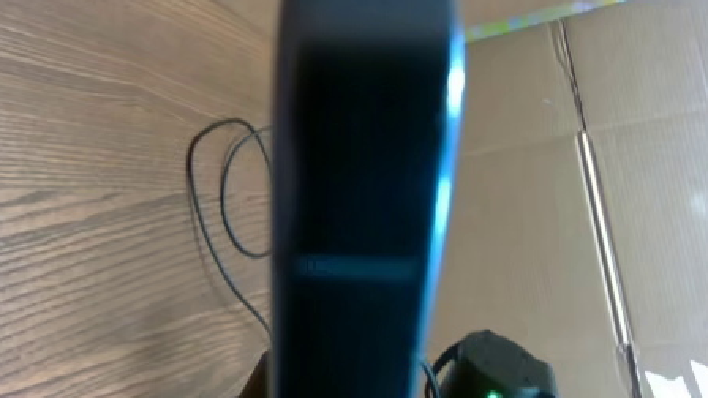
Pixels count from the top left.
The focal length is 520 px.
which of pixel x=244, y=89 and pixel x=519, y=163 does the camera see from farther away
(A) pixel x=244, y=89 (B) pixel x=519, y=163
(B) pixel x=519, y=163
Estimate the camera's range to pixel x=623, y=11.
(A) 37 inches (B) 20 inches (C) 67 inches
(A) 37 inches
Give me the depth of pixel x=252, y=341.
(A) 23 inches (B) 45 inches
(A) 23 inches
Out of pixel x=57, y=346 and pixel x=345, y=78, which is closer in?
(A) pixel x=57, y=346 (B) pixel x=345, y=78
(B) pixel x=345, y=78
Pixel x=519, y=163 to pixel x=67, y=149, how far?
(A) 51 inches (B) 31 inches (C) 19 inches (D) 12 inches
(B) 31 inches
i need the depth for pixel x=67, y=149
(A) 56 inches (B) 29 inches (C) 15 inches
(C) 15 inches
